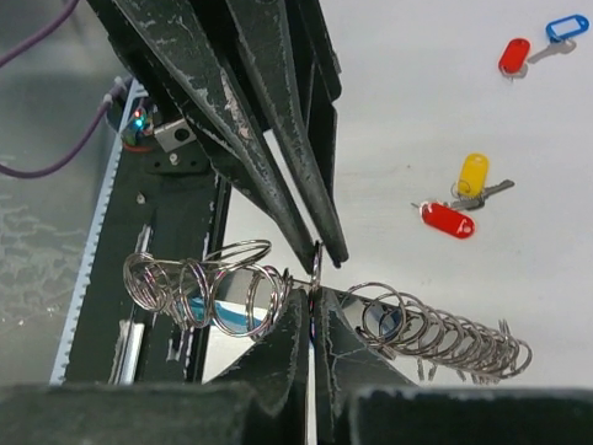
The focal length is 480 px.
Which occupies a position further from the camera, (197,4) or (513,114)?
(513,114)

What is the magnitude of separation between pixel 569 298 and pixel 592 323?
0.026m

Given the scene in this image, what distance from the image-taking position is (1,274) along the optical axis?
48.8 cm

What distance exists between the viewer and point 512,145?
45.0cm

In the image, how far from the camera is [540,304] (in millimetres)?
381

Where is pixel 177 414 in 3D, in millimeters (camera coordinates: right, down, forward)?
(-8, 14, 33)

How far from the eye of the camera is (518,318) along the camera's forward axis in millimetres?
379

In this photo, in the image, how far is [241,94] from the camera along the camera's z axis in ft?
0.455

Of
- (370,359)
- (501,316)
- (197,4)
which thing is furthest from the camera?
(501,316)

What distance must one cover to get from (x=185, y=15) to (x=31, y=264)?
0.435 meters

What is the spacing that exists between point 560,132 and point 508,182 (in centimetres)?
7.7

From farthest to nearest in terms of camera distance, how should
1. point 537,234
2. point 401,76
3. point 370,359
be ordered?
point 401,76 > point 537,234 > point 370,359

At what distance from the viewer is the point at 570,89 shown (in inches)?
18.29

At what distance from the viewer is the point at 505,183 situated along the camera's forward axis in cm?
43.1

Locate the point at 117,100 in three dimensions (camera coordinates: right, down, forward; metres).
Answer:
(-0.205, -0.140, 0.567)

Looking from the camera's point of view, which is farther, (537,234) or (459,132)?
(459,132)

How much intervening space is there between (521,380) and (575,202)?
168 millimetres

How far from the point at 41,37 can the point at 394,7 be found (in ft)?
1.463

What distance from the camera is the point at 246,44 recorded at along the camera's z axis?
0.445ft

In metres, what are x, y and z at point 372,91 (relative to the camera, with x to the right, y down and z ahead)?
(0.080, -0.138, 0.510)

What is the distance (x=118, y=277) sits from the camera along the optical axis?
462 millimetres

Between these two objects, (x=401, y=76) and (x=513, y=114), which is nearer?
(x=513, y=114)

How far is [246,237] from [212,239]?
3.4 centimetres
